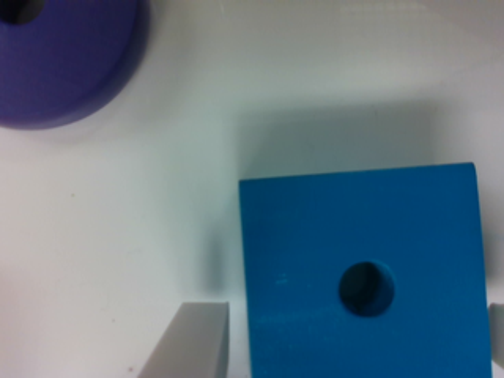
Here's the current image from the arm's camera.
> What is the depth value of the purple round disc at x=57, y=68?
0.151 m
